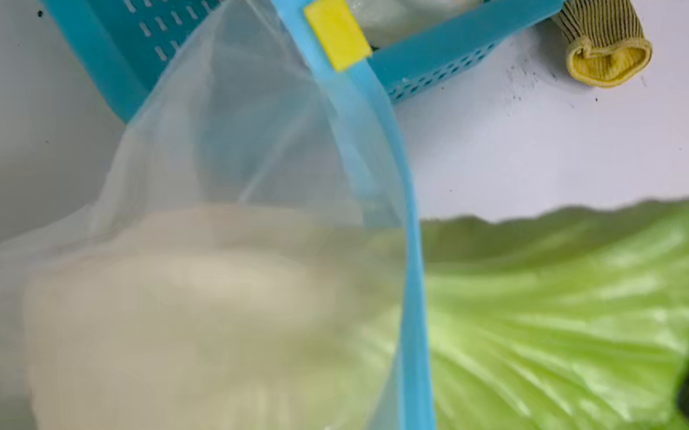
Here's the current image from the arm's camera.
What's the distance to point (598, 48) from the camera position, in m? Just the number.
Answer: 0.39
What is the depth value of point (593, 112), in m? Just the number.
Answer: 0.40
What's the distance from my viewpoint to point (621, 6), in m? Just the number.
Answer: 0.38
What's the range from the camera to point (35, 126), in m? Just the number.
Answer: 0.34
